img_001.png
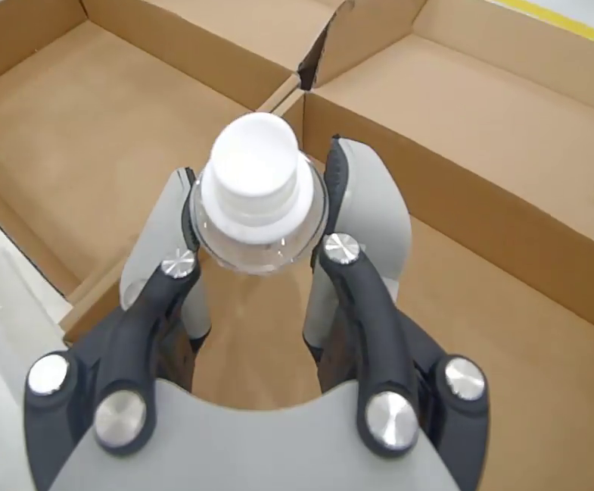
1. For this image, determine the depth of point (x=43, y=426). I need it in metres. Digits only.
0.065
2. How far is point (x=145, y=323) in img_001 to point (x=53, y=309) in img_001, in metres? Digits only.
0.226
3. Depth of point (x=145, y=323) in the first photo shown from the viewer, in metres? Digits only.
0.076
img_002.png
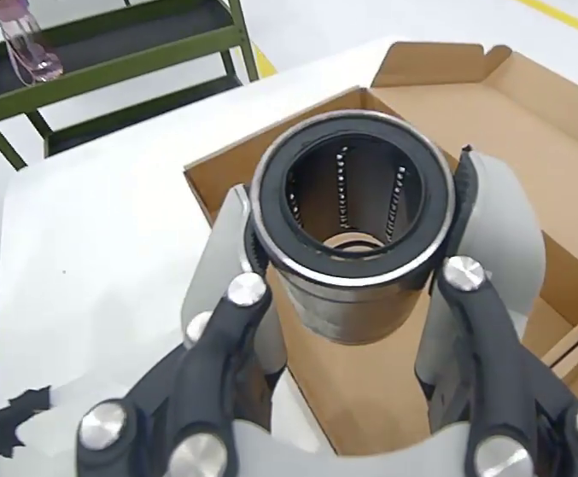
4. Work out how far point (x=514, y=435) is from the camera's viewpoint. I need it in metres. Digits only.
0.061
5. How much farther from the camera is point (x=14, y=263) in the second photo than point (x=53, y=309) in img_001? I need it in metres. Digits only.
0.234
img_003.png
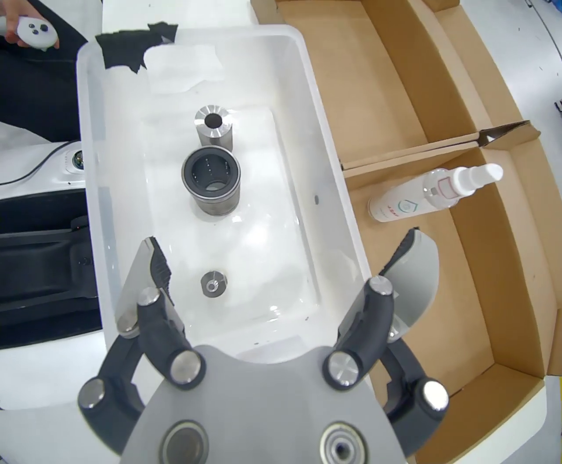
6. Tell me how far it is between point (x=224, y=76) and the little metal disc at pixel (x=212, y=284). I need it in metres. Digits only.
0.218
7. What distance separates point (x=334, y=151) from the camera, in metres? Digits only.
0.176
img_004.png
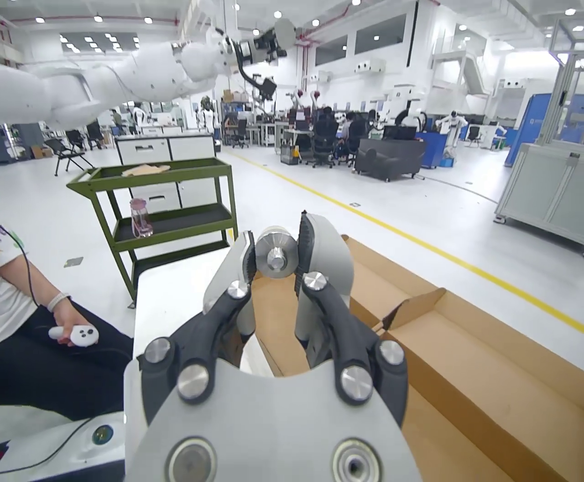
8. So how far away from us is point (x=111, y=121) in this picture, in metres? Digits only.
4.624
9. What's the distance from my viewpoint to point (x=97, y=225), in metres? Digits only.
2.265
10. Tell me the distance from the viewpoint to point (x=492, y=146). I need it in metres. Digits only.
4.681
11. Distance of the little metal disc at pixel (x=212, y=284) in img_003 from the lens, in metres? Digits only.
0.193
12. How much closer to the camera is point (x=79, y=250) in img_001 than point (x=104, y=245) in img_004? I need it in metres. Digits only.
1.683
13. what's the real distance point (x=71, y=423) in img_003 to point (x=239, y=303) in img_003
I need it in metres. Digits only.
0.507
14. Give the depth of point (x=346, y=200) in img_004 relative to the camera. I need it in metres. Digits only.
2.686
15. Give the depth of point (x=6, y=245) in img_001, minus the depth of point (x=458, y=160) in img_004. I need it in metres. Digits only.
-4.104
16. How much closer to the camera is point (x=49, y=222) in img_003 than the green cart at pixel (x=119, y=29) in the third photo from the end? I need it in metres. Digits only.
0.679
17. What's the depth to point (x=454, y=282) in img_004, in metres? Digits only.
1.378
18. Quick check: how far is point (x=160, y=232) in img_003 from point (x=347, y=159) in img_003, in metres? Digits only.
0.253
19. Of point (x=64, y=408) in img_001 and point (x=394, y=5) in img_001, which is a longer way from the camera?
point (x=394, y=5) in img_001
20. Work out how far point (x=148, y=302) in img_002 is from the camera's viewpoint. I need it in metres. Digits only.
0.417
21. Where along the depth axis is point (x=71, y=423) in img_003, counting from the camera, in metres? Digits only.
0.372
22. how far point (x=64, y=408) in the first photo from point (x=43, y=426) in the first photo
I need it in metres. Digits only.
0.004
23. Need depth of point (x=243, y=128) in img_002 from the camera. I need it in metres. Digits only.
0.536
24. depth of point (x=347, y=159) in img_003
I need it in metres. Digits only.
0.284
